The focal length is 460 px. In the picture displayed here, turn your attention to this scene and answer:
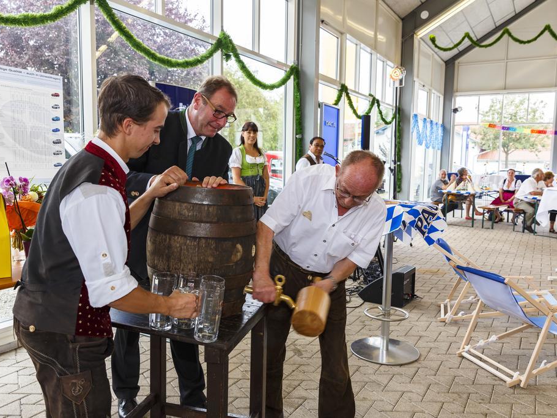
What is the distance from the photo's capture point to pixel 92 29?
3834mm

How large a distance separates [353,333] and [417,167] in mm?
10900

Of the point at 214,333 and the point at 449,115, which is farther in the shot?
the point at 449,115

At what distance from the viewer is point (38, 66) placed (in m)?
3.55

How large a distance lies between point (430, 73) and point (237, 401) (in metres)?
13.6

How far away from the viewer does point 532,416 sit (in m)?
2.58

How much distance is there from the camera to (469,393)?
2.84 meters

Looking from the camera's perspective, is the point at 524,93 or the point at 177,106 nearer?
the point at 177,106

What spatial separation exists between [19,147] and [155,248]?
2.38 meters

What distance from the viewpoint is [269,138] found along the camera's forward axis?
23.3ft

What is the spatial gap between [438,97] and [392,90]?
462 centimetres

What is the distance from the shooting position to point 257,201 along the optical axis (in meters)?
4.31

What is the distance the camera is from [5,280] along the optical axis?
7.01 feet

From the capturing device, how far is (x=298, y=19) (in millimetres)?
7343

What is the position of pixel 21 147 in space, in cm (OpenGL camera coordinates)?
(-187, 45, -331)

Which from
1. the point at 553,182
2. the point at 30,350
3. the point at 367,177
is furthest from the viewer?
the point at 553,182

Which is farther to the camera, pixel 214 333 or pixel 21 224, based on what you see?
pixel 21 224

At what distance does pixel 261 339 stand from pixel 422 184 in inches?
542

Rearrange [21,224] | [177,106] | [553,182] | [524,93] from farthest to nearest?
1. [524,93]
2. [553,182]
3. [177,106]
4. [21,224]

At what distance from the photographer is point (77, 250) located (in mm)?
1169

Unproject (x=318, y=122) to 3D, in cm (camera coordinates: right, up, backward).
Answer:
(66, 143, -760)

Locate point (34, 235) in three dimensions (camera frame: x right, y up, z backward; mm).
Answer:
(-704, -76, -1312)

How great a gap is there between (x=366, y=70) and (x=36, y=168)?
8451mm
